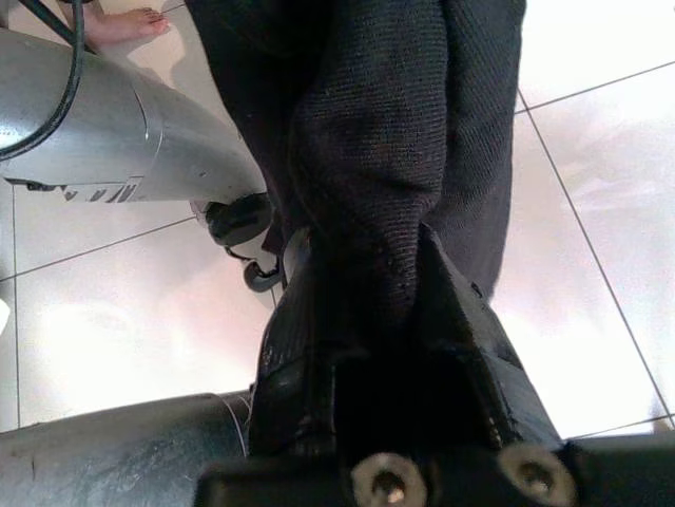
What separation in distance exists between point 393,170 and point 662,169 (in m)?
0.885

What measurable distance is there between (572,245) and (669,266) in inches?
5.92

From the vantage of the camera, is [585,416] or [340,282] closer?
[340,282]

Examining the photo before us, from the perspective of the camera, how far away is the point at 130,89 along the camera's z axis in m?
0.281

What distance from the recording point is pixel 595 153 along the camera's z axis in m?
0.769

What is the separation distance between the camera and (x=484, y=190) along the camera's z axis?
10.5 cm

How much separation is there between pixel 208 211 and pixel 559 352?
1.997ft

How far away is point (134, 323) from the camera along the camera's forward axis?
85.1 centimetres

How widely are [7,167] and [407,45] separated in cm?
26.7

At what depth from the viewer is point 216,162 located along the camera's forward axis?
0.361 m

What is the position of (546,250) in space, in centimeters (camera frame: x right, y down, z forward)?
(37.0, 0.3, 74.6)

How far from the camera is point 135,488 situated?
0.176 m

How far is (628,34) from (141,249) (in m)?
1.059

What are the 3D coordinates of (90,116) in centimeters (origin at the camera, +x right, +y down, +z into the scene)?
(-15.2, -8.1, 25.7)

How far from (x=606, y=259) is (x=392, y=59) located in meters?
0.798

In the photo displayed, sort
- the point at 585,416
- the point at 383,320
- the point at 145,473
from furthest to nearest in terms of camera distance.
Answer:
the point at 585,416 > the point at 145,473 > the point at 383,320

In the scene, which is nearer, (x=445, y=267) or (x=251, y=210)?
(x=445, y=267)

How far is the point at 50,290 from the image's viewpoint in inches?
35.92

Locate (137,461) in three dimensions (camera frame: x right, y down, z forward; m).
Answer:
(-0.088, 0.093, 0.184)

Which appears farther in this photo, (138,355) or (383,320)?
(138,355)

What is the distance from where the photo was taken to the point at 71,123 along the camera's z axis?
24.9 centimetres

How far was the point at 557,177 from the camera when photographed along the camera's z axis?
30.45 inches

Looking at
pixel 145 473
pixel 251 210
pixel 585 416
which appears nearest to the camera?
pixel 145 473
